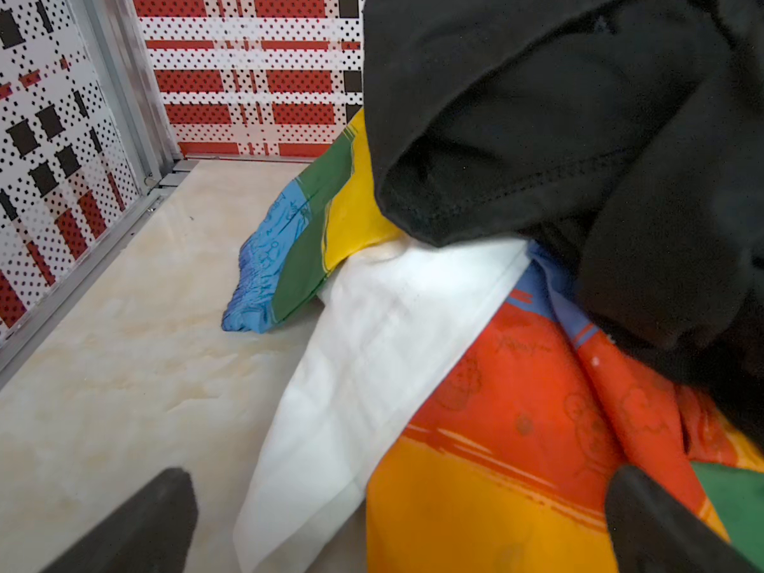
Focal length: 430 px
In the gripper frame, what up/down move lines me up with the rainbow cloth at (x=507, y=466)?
Down 1.3 inches.

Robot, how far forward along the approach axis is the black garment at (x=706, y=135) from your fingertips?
~1.3 inches.

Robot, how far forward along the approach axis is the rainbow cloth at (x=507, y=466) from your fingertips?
~1.2 inches.

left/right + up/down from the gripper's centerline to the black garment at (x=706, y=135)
Right 2.8 inches / up 2.6 inches.

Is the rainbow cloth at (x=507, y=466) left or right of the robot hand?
Right.

